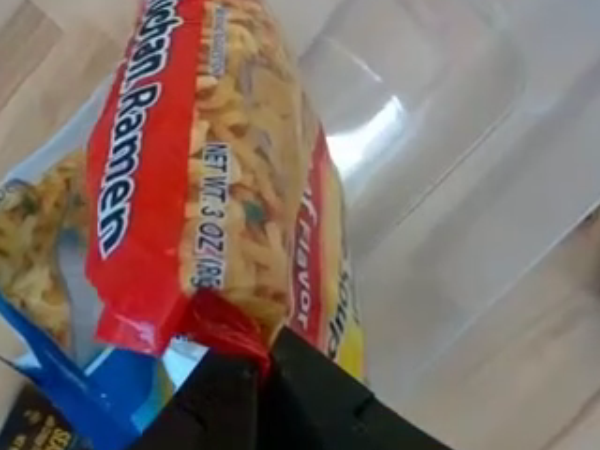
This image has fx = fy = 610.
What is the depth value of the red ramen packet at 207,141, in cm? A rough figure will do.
Around 10 centimeters.
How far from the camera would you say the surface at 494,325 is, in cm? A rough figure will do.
Around 30 centimeters.
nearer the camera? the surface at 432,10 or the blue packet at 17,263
The blue packet at 17,263.
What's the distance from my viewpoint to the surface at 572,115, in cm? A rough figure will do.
Around 28 centimeters.
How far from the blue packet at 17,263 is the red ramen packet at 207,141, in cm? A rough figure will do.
Around 8 centimeters.
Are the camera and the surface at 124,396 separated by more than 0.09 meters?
Yes.
